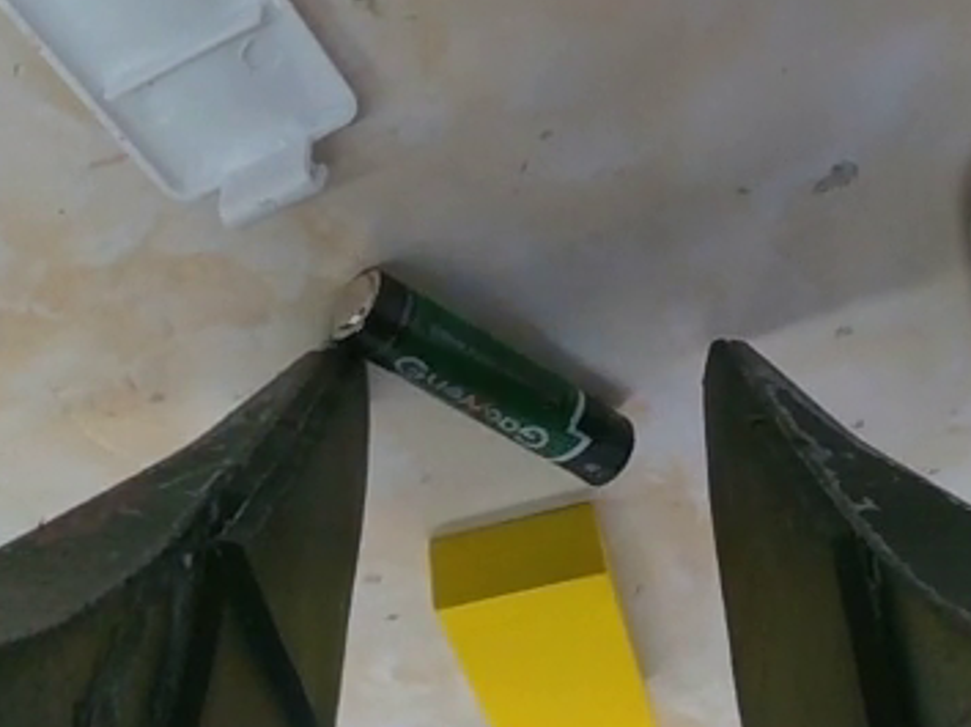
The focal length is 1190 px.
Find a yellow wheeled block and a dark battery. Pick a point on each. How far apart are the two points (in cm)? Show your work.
Yellow wheeled block: pixel (528, 607), depth ≈ 16.6 cm
Dark battery: pixel (407, 333), depth ≈ 14.1 cm
Difference in the image plane ≈ 4.3 cm
Depth difference = 16.6 - 14.1 = 2.5 cm
Distance = √(difference in the image plane² + depth difference²) = √(4.3² + 2.5²) = 5.0 cm
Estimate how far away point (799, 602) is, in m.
0.091
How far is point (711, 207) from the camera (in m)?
0.143
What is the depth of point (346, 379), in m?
0.130
